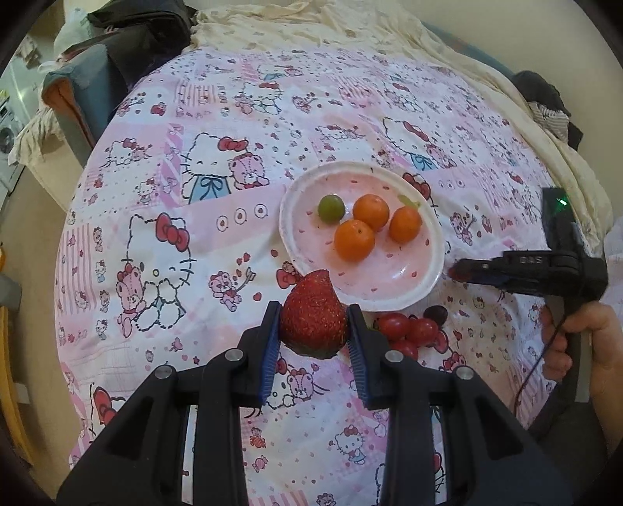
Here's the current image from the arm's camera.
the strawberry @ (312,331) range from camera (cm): 9.8
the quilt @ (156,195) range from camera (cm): 23.1
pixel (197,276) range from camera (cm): 22.3
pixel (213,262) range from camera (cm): 23.5
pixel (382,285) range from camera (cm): 25.1
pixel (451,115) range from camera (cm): 45.9
